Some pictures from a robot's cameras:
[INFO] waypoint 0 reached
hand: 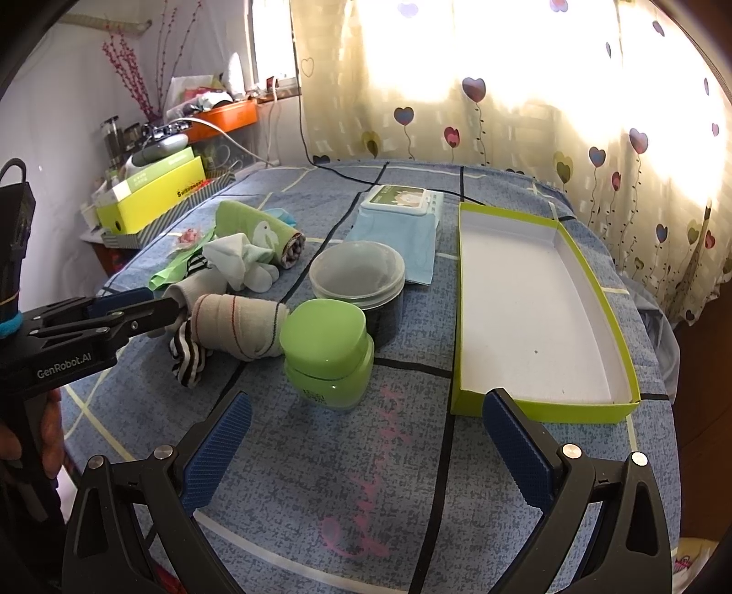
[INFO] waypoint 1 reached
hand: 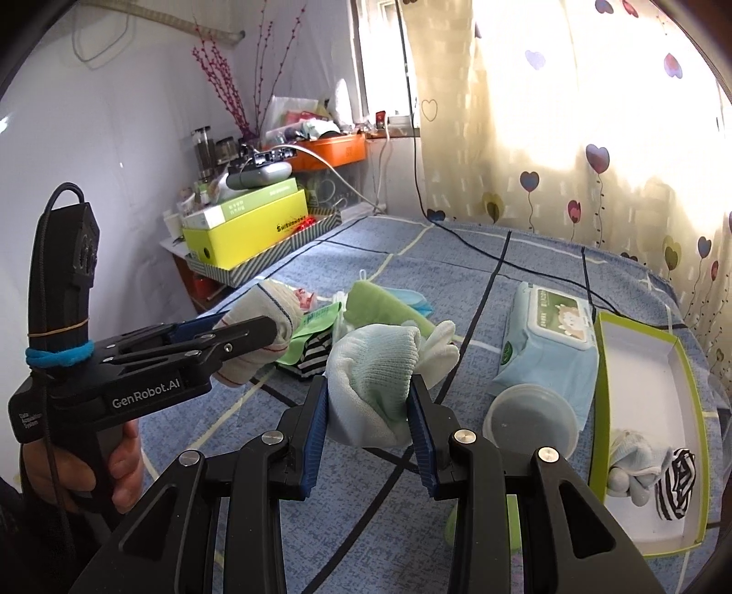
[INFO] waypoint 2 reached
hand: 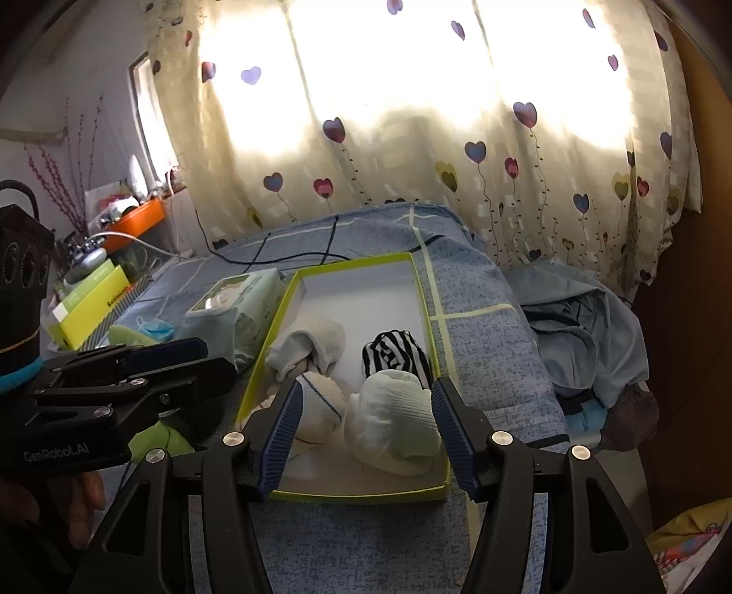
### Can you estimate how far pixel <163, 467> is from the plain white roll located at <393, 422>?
About 13cm, straight-line.

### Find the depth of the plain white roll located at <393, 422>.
16cm, roughly.

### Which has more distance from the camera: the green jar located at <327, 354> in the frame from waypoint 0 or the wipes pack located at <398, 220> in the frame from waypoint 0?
Looks like the wipes pack.

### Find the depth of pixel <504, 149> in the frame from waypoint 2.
Estimated at 48cm.

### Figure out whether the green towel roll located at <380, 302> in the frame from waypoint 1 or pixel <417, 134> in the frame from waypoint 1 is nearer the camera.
the green towel roll located at <380, 302> in the frame from waypoint 1

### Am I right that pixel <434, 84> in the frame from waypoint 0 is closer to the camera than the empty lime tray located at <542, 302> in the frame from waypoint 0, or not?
No.

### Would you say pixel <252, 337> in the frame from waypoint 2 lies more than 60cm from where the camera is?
No.

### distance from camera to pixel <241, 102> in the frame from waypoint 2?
I'd estimate 47cm.

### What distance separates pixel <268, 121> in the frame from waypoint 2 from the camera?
51cm or so.

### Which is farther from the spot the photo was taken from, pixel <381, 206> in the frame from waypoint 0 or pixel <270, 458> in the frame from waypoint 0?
Farther: pixel <381, 206> in the frame from waypoint 0

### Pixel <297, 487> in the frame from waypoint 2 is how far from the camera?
17cm.

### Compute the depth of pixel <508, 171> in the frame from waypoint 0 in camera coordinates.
Looks like 52cm.

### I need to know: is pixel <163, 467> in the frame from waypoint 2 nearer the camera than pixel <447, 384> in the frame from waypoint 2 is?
Yes.

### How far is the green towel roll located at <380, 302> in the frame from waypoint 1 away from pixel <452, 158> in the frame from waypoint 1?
Estimated: 44cm.

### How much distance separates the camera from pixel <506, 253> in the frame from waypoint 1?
Around 46cm.

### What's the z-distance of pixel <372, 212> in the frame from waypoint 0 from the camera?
The camera is 25cm from pixel <372, 212> in the frame from waypoint 0.

